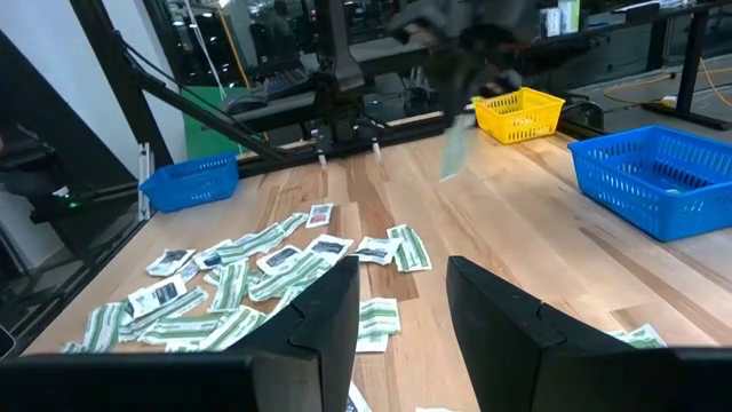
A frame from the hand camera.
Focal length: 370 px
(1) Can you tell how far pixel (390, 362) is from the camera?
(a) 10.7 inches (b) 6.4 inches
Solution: a
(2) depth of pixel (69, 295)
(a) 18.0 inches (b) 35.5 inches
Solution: a
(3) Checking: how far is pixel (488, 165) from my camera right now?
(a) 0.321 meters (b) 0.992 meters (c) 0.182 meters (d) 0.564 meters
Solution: d
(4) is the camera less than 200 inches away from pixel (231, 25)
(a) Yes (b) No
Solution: a
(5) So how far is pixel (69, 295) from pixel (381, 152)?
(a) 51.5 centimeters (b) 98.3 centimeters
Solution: a
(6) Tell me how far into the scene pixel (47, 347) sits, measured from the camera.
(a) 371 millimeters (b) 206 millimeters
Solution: a
